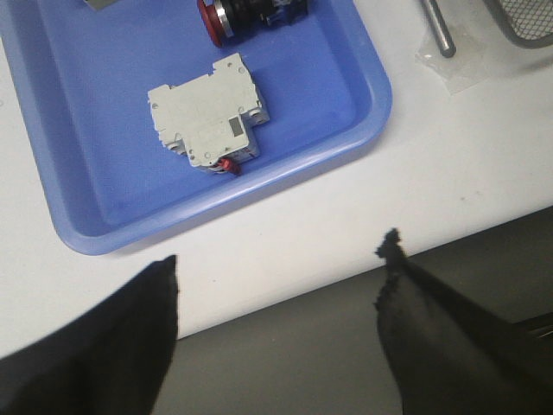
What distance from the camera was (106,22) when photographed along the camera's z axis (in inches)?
14.23

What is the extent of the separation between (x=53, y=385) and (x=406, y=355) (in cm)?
7.3

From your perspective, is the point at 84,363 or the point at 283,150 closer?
the point at 84,363

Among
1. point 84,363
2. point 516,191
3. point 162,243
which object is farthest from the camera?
point 162,243

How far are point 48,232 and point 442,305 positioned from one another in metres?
0.344

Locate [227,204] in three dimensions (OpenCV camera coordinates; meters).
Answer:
(-0.037, 0.012, 0.319)

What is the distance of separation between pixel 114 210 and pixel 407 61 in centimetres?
25.2

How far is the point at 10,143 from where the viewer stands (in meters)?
0.367

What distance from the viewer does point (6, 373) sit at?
0.203 ft

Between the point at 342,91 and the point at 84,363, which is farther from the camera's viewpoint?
the point at 342,91

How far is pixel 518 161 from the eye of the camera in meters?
0.293

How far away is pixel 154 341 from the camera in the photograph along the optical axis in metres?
0.096

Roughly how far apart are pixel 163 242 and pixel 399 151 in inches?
7.48

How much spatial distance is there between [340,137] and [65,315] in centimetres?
25.6

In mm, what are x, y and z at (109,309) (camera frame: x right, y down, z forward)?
(-33, 24, 84)

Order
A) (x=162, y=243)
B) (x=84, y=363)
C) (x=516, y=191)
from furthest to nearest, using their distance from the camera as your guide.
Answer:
(x=162, y=243) → (x=516, y=191) → (x=84, y=363)

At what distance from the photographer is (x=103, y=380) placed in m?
0.075

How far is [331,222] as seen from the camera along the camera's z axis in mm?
306

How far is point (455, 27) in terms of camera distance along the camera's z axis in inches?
12.34

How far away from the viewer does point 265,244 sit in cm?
31.3

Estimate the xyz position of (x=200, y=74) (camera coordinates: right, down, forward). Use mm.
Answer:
(-62, -91, 339)

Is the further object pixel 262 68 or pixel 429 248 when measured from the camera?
pixel 262 68
